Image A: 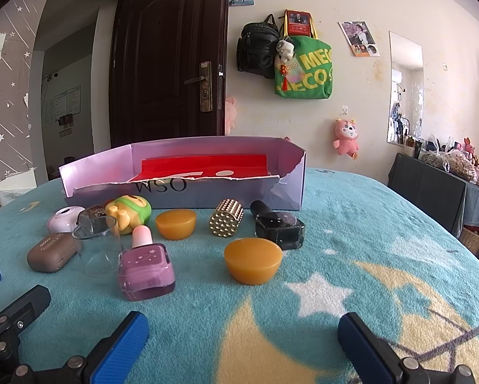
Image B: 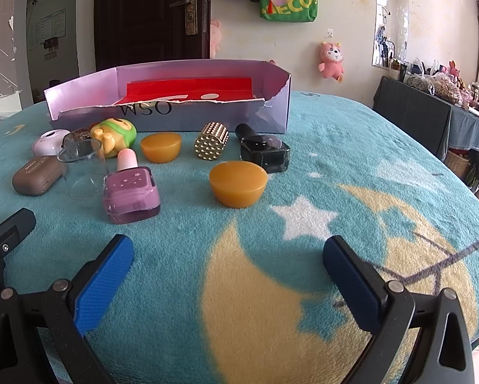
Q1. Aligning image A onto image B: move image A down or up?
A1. Up

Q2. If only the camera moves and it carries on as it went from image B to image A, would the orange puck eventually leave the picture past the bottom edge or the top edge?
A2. The bottom edge

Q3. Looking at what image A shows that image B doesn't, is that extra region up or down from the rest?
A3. Up

